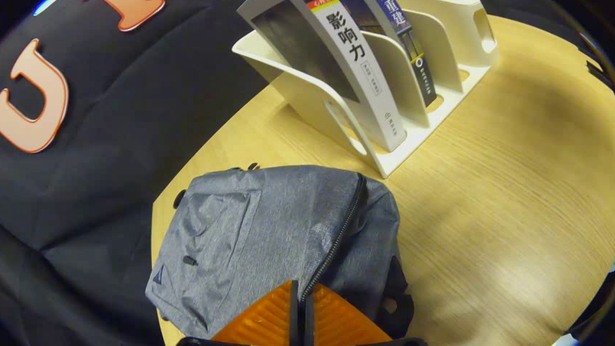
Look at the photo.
Point (437, 196) closer than point (218, 63)? True or false?
Answer:
True
Report the depth value at point (128, 272). Tell me briefly.
Answer:
Point (128, 272) sits about 0.538 meters away.
What is the direct line distance between point (359, 234) and point (128, 272)? Tell me briefly.
Answer:
0.812 meters
Give the depth of point (355, 344) relative to the camera. Tell me briefly.
Answer:
0.065 meters from the camera.
How far from the camera would you say point (141, 178) is? Tell me briefly.
Answer:
Depth: 0.536 meters.
Distance of point (359, 234) from the lens? Tell me briefly.
Answer:
I'd say 0.174 meters.
